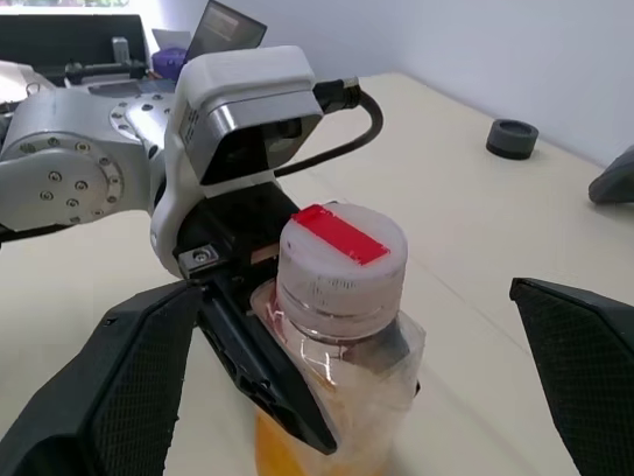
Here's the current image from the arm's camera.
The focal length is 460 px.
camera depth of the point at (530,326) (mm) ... 97
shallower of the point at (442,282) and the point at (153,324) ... point at (153,324)
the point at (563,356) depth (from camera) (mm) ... 84
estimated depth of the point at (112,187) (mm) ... 240
